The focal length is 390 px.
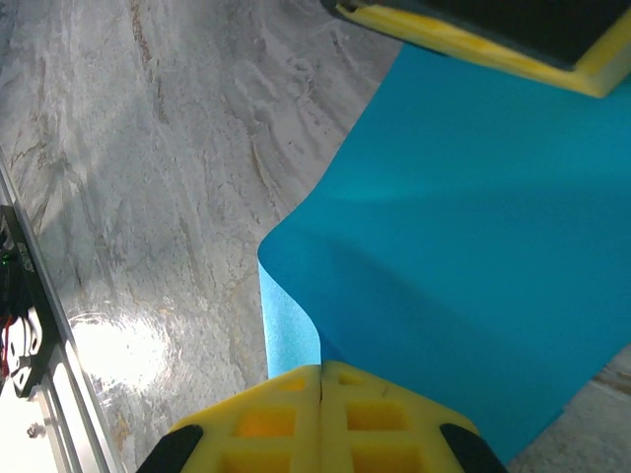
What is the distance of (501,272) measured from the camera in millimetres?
98

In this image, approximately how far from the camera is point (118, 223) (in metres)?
0.241

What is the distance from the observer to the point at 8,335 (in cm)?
32.6

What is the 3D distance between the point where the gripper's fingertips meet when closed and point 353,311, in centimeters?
3.3

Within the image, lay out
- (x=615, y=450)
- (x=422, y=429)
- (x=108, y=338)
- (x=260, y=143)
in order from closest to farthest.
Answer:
(x=422, y=429) < (x=615, y=450) < (x=260, y=143) < (x=108, y=338)

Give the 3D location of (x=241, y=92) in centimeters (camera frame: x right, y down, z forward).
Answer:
(-3.5, -6.7, 17.8)

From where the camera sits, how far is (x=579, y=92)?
87mm

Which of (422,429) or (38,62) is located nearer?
(422,429)

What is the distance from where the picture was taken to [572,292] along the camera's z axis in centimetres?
8.8

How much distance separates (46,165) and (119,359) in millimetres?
220

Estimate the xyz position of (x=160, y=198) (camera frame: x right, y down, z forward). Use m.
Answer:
(-0.087, -0.021, 0.213)

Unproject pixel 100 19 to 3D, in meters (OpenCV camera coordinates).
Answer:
(-0.169, -0.170, 0.297)

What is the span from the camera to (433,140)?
0.113 meters

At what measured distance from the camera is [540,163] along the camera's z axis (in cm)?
9.5

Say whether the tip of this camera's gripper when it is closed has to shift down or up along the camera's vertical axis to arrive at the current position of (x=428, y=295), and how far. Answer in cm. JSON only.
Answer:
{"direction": "up", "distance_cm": 1.9}

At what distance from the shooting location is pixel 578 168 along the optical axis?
8.9cm

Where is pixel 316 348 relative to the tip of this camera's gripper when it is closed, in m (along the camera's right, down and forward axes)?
(-0.001, 0.002, 0.034)

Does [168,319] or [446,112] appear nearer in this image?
[446,112]

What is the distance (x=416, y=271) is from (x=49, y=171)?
1.153ft

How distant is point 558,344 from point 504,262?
22mm

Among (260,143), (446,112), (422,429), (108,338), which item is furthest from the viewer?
(108,338)

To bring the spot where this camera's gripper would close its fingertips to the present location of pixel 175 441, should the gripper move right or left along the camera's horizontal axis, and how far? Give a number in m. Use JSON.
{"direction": "left", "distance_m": 0.023}

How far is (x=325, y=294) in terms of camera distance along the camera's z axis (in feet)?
0.427

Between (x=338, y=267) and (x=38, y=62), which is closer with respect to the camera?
(x=338, y=267)

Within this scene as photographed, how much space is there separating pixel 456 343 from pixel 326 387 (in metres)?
0.044

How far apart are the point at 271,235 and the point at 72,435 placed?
0.221 metres

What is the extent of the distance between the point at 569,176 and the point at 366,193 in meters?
0.057
